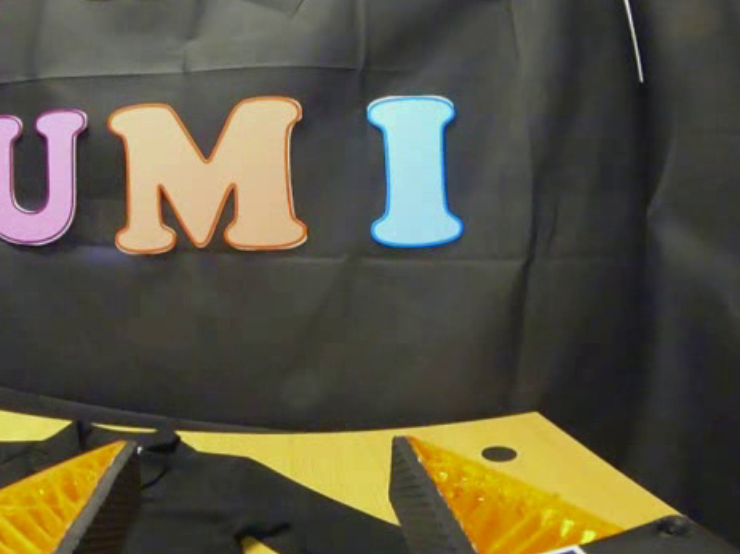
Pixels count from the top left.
At what distance from the camera does the surface at [681, 110] appear?
Answer: 86.6 centimetres
From this vantage point, how far off is the surface at [296, 414]?
Answer: 91.2 centimetres
the surface at [50, 55] or the surface at [222, 519] nearer to camera
Answer: the surface at [222, 519]
Could you check which is nearer to the camera, the surface at [328, 535] or the surface at [579, 182]?
Answer: the surface at [328, 535]
what is distance of the surface at [547, 104] to the camera
Answer: 89.8 centimetres
Based on this photo, what's the distance between the surface at [579, 182] and the surface at [50, 55]?
Answer: 108.1 centimetres
